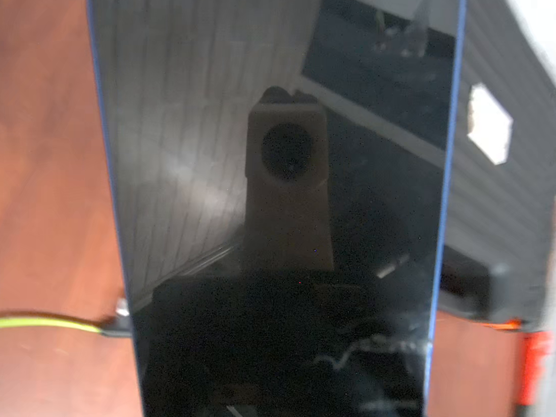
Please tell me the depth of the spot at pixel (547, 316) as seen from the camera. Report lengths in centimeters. ~61.1 cm
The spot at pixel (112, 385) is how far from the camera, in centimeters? ~19.3 cm
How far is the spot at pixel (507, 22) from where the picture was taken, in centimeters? ~32.2 cm
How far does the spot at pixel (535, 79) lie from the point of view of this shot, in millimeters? ~355 mm
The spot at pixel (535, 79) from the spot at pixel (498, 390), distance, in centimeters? ~39.4 cm
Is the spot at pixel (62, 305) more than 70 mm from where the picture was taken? Yes
